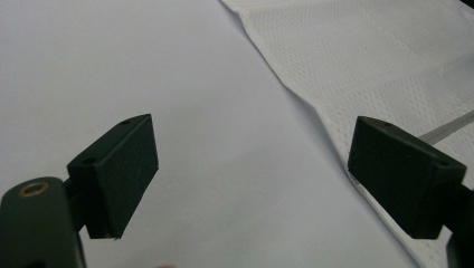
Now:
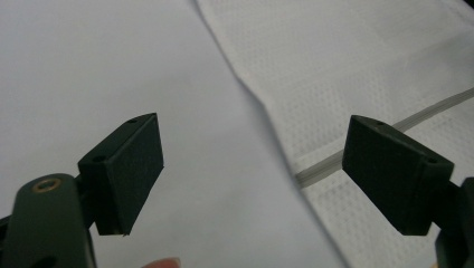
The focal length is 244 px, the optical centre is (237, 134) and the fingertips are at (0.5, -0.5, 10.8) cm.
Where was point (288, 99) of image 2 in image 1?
[336, 104]
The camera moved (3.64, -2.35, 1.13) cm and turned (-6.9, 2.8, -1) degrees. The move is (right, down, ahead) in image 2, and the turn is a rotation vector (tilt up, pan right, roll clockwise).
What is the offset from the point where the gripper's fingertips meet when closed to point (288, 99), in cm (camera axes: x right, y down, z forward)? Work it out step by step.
In image 1: (336, 104)
Lens distortion: small
With the camera's turn undone = (336, 104) rotated by (6.9, -2.8, 1) degrees = (325, 76)
Parallax in x = 325 - 288 = 37 px
Pixels from centre = 325 - 237 = 88 px
Depth = (focal length × move right - pixels from centre × move ahead) / parallax = (244 × 3.64 - 88 × 1.13) / 37 = (888.16 - 99.44) / 37 = 788.72 / 37 = 21.3 cm
Right of the camera = (x - centre x) × depth / focal length = (288 - 237) × 21.3 / 244 = 4.5 cm
Down from the camera = (y - centre y) × depth / focal length = (99 - 134) × 21.3 / 244 = -3.1 cm
Offset = (right, down, depth) - fingertips = (4.5, -3.1, 21.3) - (0.5, -0.5, 10.8) = (4.0, -2.6, 10.5) cm
Between the fingers? no
